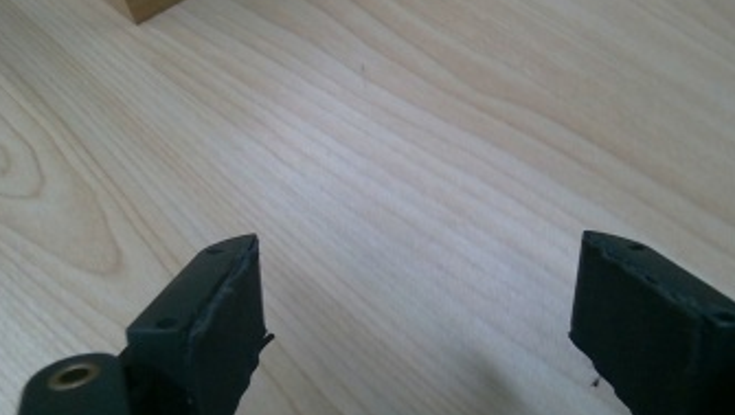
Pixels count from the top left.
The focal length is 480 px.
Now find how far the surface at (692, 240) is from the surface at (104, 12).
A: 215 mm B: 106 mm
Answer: A
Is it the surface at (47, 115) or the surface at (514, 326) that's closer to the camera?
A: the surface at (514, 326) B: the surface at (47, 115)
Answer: A
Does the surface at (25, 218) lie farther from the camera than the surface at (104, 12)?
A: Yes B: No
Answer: B
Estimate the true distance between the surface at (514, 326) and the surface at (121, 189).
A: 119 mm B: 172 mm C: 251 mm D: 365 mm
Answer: A
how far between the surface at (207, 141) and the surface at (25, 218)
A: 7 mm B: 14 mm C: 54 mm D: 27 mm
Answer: C
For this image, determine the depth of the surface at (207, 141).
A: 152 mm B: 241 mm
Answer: A
